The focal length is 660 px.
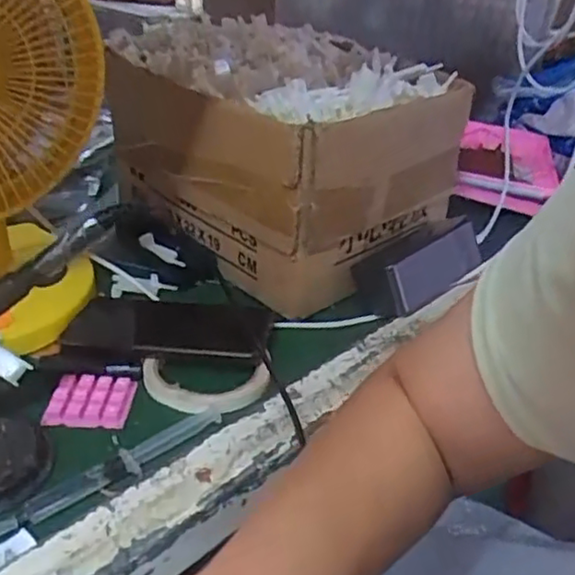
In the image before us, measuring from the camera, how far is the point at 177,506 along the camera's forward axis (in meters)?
0.416

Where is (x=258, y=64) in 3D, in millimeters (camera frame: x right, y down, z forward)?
(-28, -217, 638)

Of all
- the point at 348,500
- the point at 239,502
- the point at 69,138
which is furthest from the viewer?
the point at 69,138

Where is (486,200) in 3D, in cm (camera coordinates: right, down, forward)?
(23.0, -10.1, 75.5)

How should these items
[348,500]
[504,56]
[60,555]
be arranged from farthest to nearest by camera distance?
1. [504,56]
2. [60,555]
3. [348,500]

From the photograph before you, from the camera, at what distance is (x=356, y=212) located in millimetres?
573

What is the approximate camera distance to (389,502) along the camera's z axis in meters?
0.345

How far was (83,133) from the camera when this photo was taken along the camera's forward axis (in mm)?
531

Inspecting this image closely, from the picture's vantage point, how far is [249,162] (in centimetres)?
52.6

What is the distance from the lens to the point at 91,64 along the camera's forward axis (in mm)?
509

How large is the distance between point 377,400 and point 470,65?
2.528 ft

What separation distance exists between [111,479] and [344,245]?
27.4cm

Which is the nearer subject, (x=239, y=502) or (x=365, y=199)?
(x=239, y=502)

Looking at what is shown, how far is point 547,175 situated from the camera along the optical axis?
0.774 m

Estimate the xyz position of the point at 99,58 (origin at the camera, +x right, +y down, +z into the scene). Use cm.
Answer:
(-14.6, -17.8, 51.2)

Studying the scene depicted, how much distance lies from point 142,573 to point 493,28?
2.981 feet

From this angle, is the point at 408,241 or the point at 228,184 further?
the point at 408,241

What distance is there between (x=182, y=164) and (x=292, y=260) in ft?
0.504

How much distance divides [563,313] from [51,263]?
280 mm

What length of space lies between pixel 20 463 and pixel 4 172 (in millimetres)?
211

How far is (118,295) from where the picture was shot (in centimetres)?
61.1

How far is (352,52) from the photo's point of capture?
2.382 feet

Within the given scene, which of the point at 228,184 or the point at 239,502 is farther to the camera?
the point at 228,184
